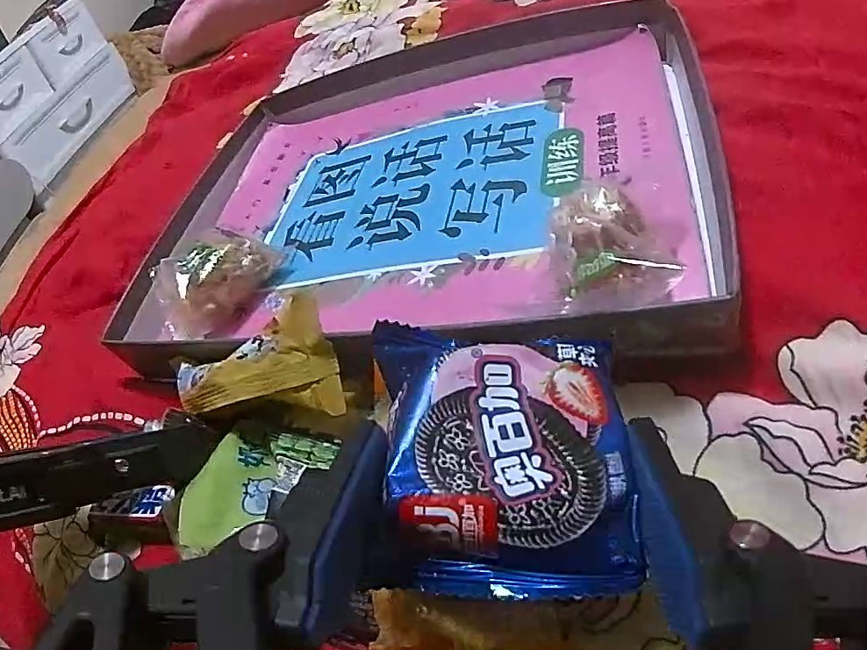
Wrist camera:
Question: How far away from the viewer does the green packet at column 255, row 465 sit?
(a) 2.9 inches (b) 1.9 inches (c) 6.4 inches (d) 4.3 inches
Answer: c

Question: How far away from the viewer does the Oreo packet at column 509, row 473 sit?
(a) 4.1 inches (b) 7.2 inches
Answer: a

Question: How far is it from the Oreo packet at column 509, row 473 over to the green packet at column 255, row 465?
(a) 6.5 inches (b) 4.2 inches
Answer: b

